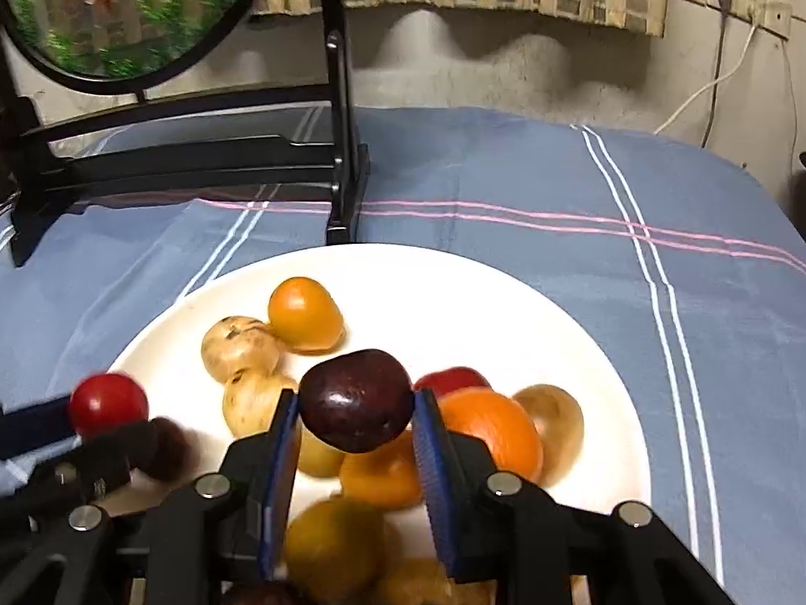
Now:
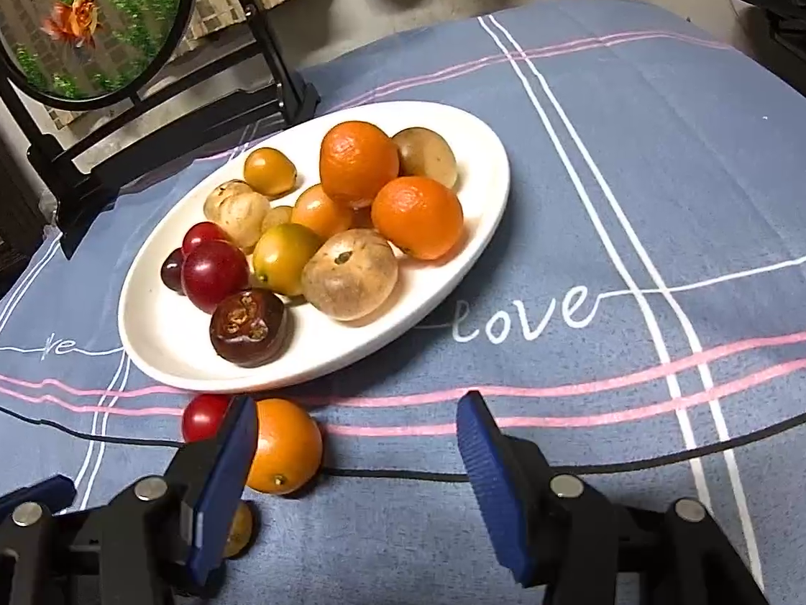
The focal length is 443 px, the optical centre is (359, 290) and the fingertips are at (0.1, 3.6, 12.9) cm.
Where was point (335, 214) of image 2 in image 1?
[412, 494]
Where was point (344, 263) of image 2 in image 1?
out of view
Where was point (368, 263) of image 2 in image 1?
out of view
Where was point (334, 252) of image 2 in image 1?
[417, 598]
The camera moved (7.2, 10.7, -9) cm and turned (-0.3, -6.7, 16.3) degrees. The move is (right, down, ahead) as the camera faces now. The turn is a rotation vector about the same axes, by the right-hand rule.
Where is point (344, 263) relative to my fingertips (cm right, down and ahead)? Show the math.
Same point in image 1: out of view, so can't triangulate
Estimated depth ≈ 19.8 cm
Right of the camera = (x - centre x) * depth / focal length = (344 - 359) * 19.8 / 443 = -0.7 cm
Down from the camera = (y - centre y) * depth / focal length = (263 - 290) * 19.8 / 443 = -1.2 cm
From the fingertips = (right, down, depth) - fingertips = (-0.7, -1.2, 19.8) - (0.1, 3.6, 12.9) = (-0.8, -4.8, 6.9) cm
Between the fingers? no
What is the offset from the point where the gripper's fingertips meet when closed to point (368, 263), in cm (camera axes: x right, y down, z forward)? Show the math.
Same point in image 1: out of view, so can't triangulate
Estimated depth ≈ 19.3 cm
Right of the camera = (x - centre x) * depth / focal length = (368 - 359) * 19.3 / 443 = 0.4 cm
Down from the camera = (y - centre y) * depth / focal length = (263 - 290) * 19.3 / 443 = -1.2 cm
From the fingertips = (right, down, depth) - fingertips = (0.4, -1.2, 19.3) - (0.1, 3.6, 12.9) = (0.3, -4.8, 6.4) cm
Between the fingers? no
